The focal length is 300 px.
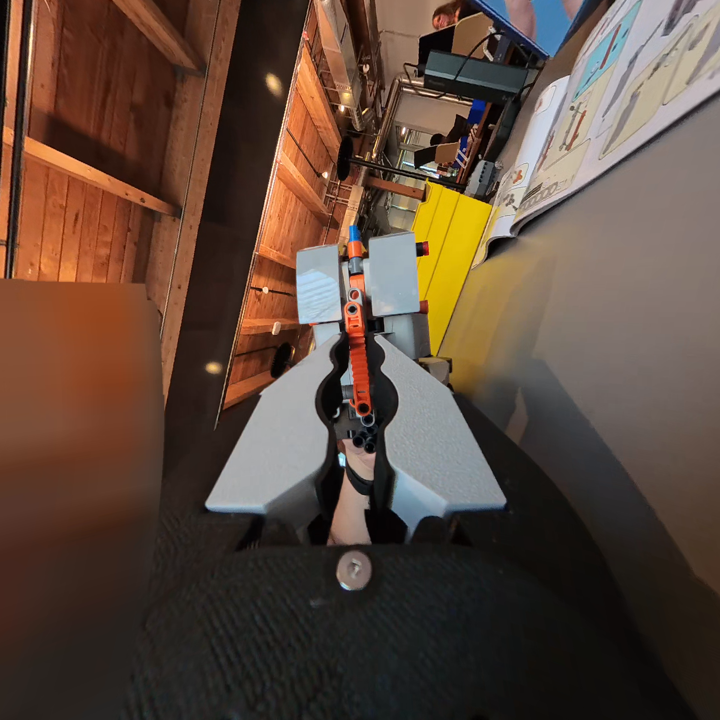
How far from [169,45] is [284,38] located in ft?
3.082

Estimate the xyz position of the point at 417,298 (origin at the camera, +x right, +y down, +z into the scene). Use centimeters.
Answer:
(2.8, -3.0, 14.9)

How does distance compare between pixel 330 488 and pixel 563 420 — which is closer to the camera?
pixel 330 488

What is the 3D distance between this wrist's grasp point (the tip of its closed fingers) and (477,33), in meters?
2.797

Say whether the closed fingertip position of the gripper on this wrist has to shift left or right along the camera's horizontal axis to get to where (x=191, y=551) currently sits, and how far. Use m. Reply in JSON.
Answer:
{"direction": "left", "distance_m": 0.030}

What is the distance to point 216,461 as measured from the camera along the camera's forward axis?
0.241ft

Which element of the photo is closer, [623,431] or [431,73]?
[623,431]

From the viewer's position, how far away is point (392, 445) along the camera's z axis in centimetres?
7.7

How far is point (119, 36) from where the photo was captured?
2.281m

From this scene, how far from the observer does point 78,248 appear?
97.59 inches

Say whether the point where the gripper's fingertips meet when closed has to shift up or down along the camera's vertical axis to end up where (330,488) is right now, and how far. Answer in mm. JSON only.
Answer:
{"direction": "down", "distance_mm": 44}

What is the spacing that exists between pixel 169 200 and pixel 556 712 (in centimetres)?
388.8

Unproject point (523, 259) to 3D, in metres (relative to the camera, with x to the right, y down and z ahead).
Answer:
(0.118, -0.073, 0.218)

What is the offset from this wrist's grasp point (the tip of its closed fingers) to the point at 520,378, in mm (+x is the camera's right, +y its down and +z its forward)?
(86, 23, 6)

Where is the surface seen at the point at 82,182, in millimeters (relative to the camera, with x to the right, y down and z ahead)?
(-2164, -1381, 2354)

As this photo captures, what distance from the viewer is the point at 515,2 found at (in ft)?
0.720

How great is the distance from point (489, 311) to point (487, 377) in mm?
81

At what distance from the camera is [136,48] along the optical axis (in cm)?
241.0

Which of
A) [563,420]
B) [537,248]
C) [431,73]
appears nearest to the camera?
[563,420]

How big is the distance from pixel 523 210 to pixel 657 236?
0.471ft

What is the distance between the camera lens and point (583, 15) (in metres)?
0.213

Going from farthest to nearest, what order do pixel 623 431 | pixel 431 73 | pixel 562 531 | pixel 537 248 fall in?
1. pixel 431 73
2. pixel 537 248
3. pixel 623 431
4. pixel 562 531

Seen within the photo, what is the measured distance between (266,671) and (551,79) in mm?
502

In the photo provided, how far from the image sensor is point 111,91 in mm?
2345

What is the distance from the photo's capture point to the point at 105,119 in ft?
7.747

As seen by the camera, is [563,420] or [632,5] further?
[632,5]

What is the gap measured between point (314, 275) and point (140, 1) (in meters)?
3.449
